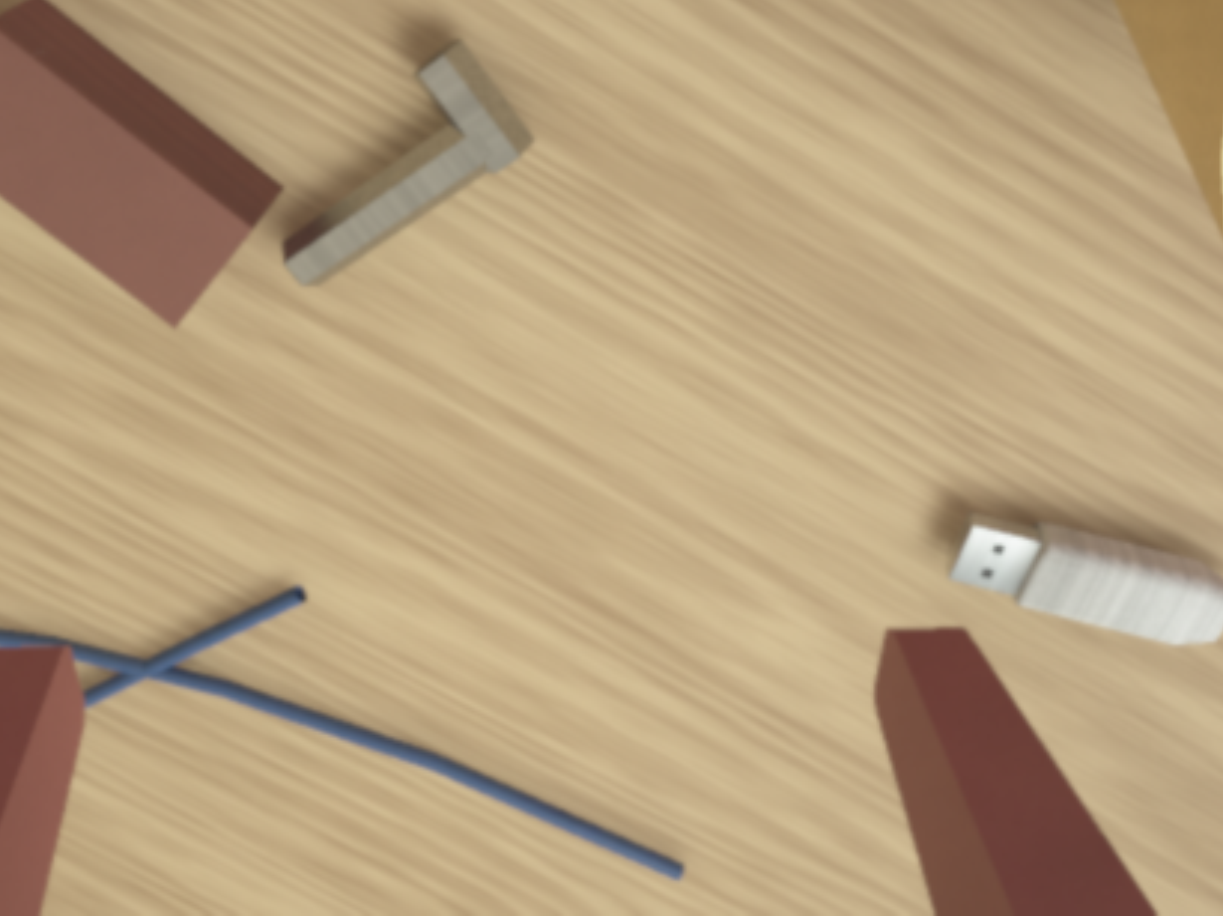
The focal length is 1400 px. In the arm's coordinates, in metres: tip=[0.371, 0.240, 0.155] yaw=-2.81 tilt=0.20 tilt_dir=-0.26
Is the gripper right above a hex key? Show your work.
Hex key: pixel (416, 174)
Where the gripper would land: (584, 187)
Error right in the image ≈ -0.026 m
Error up in the image ≈ 0.005 m
Image right, in the arm's axes = (cos(yaw), sin(yaw)) = (cos(-2.81), sin(-2.81)) = (-0.946, -0.326)
Image up, in the arm's axes = (-sin(yaw), cos(yaw)) = (0.326, -0.946)
Move = error right × image right + error up × image up = -0.026 × (-0.946, -0.326) + 0.005 × (0.326, -0.946) = (0.026, 0.004) m
Goal = tip + move = (0.371, 0.240) + (0.026, 0.004) = (0.397, 0.244) m
Distance to move = √(0.026² + 0.004²) = 0.026 m
Lined up (within 0.02 m)? 0.026 ≥ 0.02, so no
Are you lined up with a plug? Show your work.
Plug: pixel (1093, 580)
Where the gripper would land: (584, 187)
Error right in the image ≈ 0.088 m
Error up in the image ≈ -0.064 m
Image right, in the arm's axes = (cos(yaw), sin(yaw)) = (cos(-2.81), sin(-2.81)) = (-0.946, -0.326)
Image up, in the arm's axes = (-sin(yaw), cos(yaw)) = (0.326, -0.946)
Move = error right × image right + error up × image up = 0.088 × (-0.946, -0.326) + (-0.064) × (0.326, -0.946) = (-0.104, 0.032) m
Goal = tip + move = (0.371, 0.240) + (-0.104, 0.032) = (0.267, 0.272) m
Distance to move = √((-0.104)² + 0.032²) = 0.109 m
Lined up (within 0.02 m)? 0.109 ≥ 0.02, so no
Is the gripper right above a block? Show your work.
Block: pixel (99, 156)
Where the gripper would land: (584, 187)
Error right in the image ≈ -0.075 m
Error up in the image ≈ 0.010 m
Image right, in the arm's axes = (cos(yaw), sin(yaw)) = (cos(-2.81), sin(-2.81)) = (-0.946, -0.326)
Image up, in the arm's axes = (-sin(yaw), cos(yaw)) = (0.326, -0.946)
Move = error right × image right + error up × image up = -0.075 × (-0.946, -0.326) + 0.010 × (0.326, -0.946) = (0.074, 0.015) m
Goal = tip + move = (0.371, 0.240) + (0.074, 0.015) = (0.445, 0.255) m
Distance to move = √(0.074² + 0.015²) = 0.076 m
Lined up (within 0.02 m)? 0.076 ≥ 0.02, so no
